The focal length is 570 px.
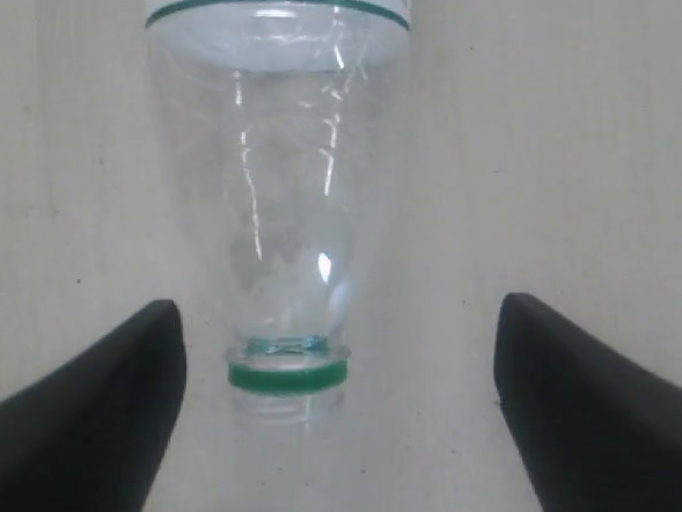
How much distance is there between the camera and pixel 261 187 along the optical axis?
0.576 ft

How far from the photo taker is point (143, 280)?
187 millimetres

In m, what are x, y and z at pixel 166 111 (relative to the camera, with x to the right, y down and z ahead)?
(-0.057, -0.047, 0.184)

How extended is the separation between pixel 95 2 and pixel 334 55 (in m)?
0.084

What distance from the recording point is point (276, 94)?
0.173 metres

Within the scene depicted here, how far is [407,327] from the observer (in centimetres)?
17.6

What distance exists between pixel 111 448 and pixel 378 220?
102 mm

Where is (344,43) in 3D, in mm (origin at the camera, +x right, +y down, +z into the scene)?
(1, -63, 168)

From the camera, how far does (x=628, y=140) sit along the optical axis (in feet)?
0.549

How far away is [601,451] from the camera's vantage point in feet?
0.285

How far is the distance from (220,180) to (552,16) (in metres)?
0.112

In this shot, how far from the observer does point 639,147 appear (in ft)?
0.547

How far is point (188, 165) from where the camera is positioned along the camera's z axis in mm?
183

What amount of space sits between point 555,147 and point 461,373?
7.3cm

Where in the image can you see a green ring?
(288, 377)
